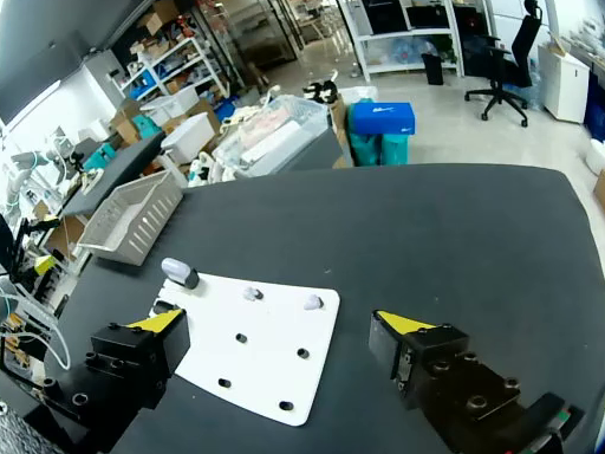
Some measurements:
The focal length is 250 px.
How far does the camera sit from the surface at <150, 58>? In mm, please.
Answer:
2734 mm
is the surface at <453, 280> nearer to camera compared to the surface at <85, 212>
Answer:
yes
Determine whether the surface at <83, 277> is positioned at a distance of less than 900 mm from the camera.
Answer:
yes
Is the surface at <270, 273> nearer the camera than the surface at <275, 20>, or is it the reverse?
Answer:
the surface at <270, 273>
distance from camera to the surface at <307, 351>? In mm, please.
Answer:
237 mm
